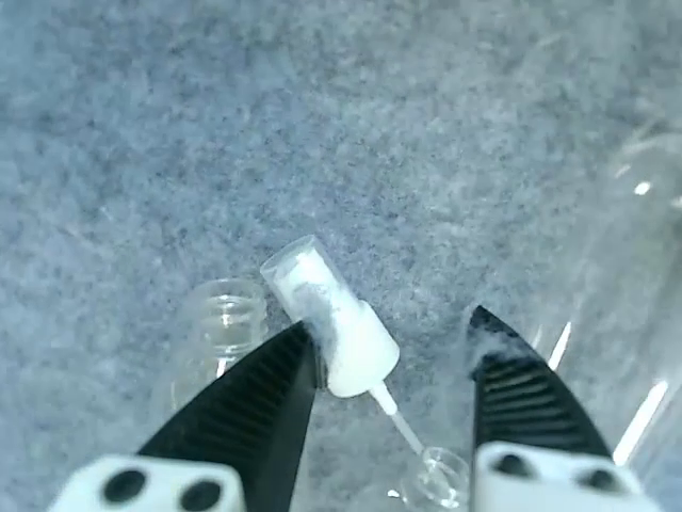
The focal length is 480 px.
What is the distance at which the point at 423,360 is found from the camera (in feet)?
0.489

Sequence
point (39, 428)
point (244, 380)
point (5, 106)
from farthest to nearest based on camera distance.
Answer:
point (39, 428) > point (5, 106) > point (244, 380)

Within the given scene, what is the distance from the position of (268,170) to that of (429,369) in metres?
0.078

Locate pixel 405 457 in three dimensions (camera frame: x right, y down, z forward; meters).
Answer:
(0.021, 0.066, 0.158)

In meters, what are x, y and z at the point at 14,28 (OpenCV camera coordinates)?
(-0.081, -0.056, 0.119)

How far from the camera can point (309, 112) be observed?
12.8 cm

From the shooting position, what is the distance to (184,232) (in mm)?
135

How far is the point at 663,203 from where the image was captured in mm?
139

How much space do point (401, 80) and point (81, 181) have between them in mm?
90

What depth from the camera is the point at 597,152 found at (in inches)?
5.29

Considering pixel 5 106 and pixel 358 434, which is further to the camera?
pixel 358 434

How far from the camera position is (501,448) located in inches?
3.40

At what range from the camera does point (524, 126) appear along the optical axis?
132 mm

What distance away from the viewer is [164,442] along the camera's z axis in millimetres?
84

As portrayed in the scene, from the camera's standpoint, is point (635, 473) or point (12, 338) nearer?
point (12, 338)

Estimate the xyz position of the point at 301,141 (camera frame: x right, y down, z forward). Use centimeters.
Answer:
(-1.1, -3.1, 13.0)

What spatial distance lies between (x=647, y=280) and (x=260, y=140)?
0.121 meters

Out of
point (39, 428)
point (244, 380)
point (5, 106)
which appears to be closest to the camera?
point (244, 380)

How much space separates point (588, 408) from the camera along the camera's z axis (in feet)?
0.515

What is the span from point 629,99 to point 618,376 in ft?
0.278

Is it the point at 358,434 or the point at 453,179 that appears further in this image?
the point at 358,434

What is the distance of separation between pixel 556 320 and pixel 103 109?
0.142 meters

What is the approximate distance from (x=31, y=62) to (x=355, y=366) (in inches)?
4.40
